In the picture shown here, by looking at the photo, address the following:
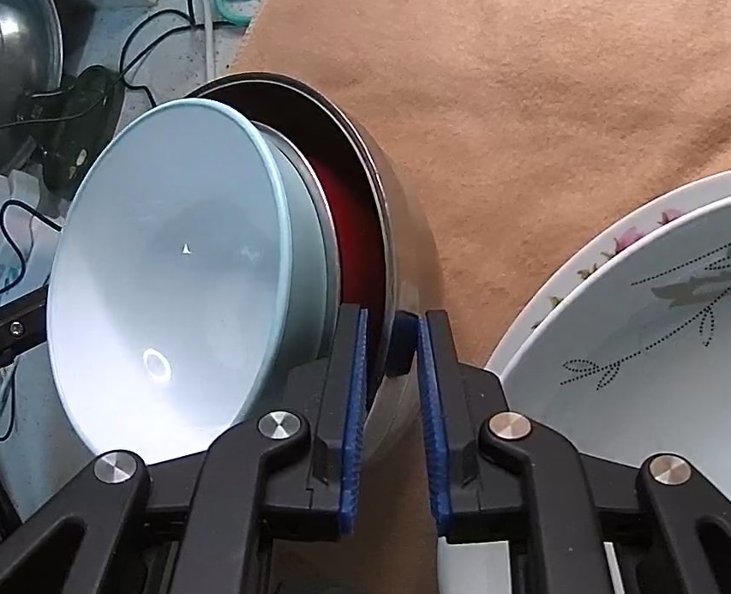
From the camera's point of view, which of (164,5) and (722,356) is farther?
(164,5)

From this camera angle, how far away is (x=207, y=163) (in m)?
0.15

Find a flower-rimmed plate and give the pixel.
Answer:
(604, 246)

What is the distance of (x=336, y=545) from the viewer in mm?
214

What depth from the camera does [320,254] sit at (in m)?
0.13

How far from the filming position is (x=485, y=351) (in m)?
0.18

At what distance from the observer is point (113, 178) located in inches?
6.15

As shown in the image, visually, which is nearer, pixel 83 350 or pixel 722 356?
pixel 722 356

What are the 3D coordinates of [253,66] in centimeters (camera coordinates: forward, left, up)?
(26.0, 6.2, 12.1)

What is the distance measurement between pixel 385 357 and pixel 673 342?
0.08 metres

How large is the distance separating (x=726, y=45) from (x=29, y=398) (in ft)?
1.90

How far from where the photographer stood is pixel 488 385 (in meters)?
0.10

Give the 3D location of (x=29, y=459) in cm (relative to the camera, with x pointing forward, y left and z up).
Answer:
(43.2, 32.8, -17.9)

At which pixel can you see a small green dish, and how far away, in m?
(82, 135), 0.415 m

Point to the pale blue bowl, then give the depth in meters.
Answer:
(168,280), 0.164 meters

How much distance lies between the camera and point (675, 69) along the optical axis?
15.1 centimetres

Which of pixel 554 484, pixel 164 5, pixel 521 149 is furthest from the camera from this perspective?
pixel 164 5

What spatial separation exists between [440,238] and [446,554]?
115 millimetres

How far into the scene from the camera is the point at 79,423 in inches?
5.47

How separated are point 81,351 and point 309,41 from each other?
0.18m
